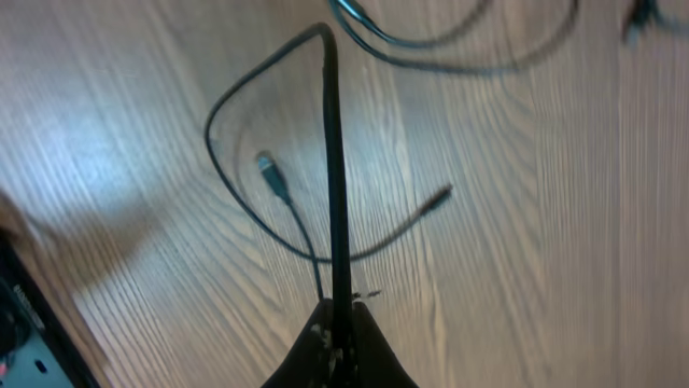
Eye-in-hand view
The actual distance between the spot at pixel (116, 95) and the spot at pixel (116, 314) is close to 21 cm.
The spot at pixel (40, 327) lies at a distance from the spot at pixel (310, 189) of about 27 cm.
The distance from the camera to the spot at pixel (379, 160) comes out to 32 cm.
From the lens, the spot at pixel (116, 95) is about 28 cm away.
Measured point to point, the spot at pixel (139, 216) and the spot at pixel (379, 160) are 22 cm apart.
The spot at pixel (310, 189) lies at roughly 32 cm from the camera.
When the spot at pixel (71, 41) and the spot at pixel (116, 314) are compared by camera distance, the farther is the spot at pixel (116, 314).
